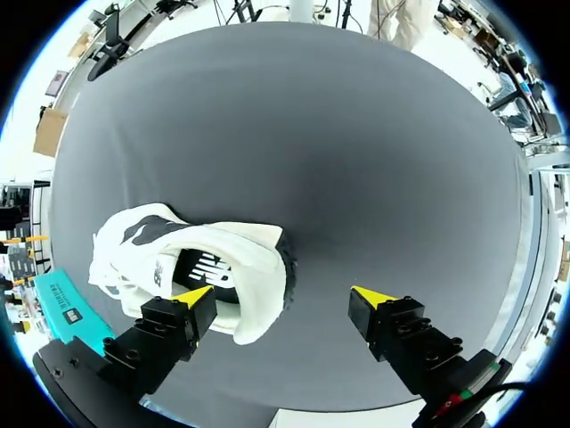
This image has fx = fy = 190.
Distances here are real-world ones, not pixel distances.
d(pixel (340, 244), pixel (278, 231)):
2.7 in
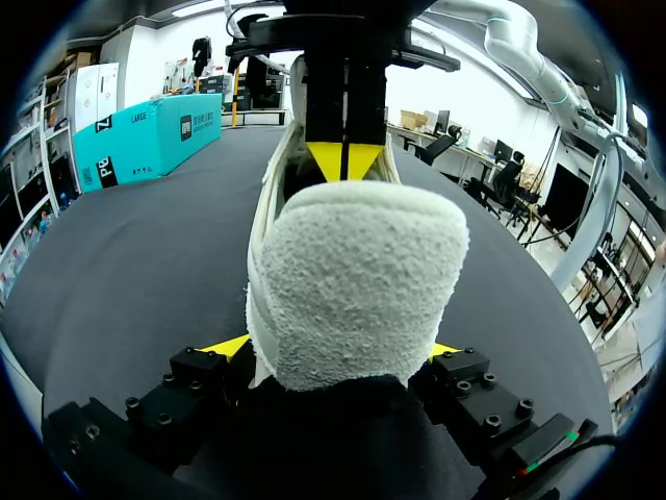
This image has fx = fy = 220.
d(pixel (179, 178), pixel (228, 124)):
117.2 in
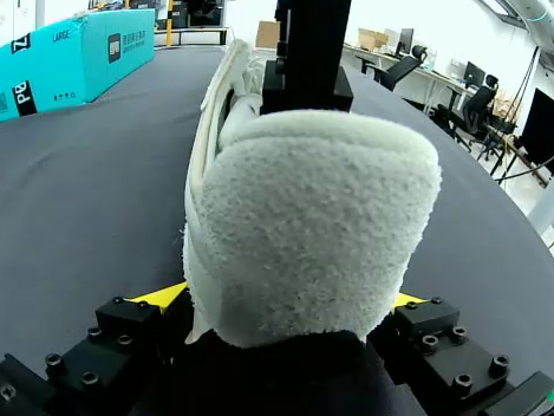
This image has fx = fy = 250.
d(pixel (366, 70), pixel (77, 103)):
107.3 in
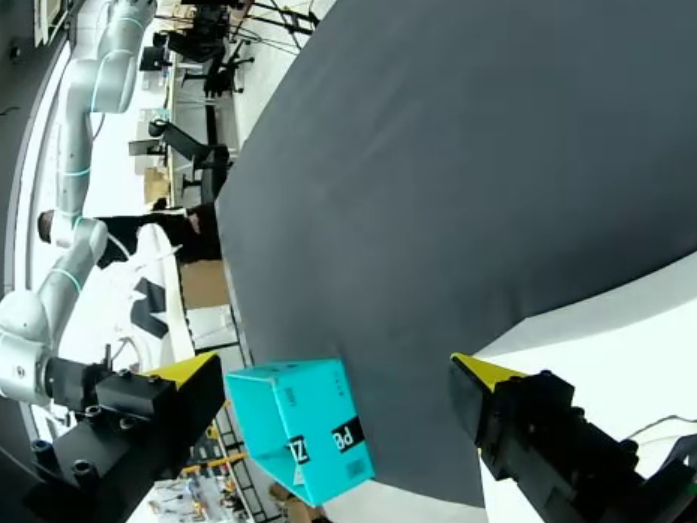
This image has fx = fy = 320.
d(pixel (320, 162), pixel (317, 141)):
1.8 in
